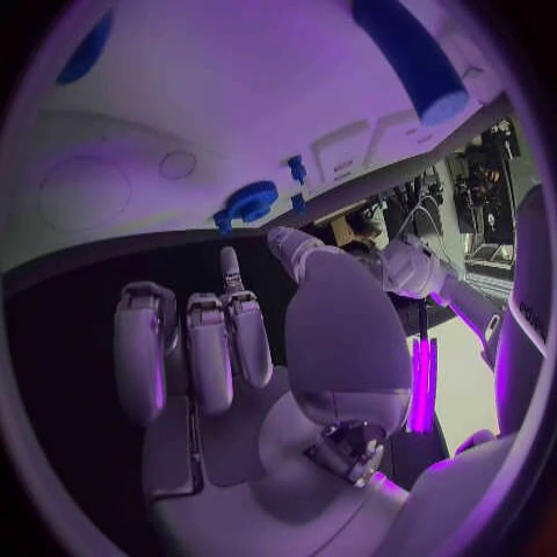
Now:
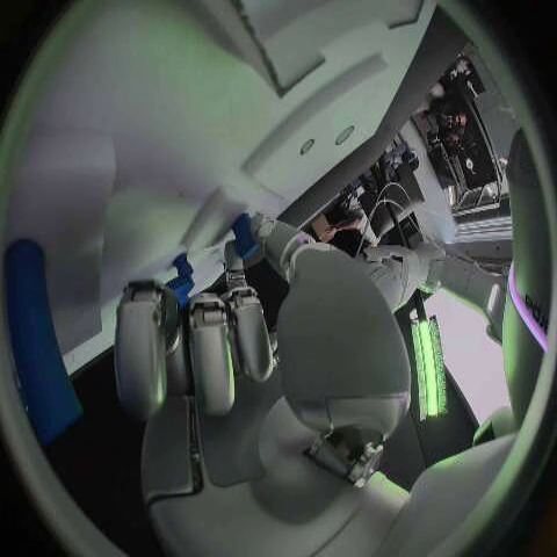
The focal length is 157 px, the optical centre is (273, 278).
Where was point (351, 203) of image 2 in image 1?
[374, 214]
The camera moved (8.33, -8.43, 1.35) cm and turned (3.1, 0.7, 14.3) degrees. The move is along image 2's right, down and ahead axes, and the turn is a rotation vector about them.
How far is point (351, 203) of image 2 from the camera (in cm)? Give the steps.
Same point in image 1: (374, 214)
Lens distortion: too large to triangulate
Depth ~ 131.8 cm
